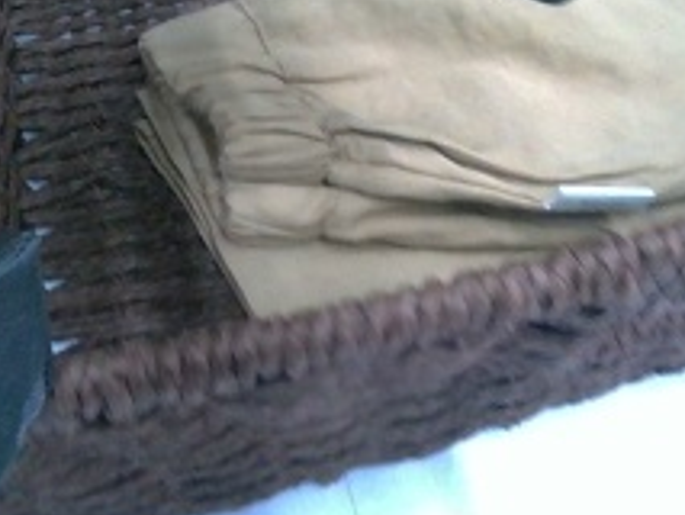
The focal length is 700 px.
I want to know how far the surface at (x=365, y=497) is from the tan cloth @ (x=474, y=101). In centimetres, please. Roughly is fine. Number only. 13
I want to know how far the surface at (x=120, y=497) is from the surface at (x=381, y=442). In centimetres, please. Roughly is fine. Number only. 7
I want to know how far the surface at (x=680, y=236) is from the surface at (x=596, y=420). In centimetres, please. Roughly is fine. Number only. 11
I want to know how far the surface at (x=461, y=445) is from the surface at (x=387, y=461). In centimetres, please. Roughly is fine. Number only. 2
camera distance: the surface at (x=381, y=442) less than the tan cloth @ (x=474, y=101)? Yes
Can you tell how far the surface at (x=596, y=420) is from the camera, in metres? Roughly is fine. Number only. 0.21
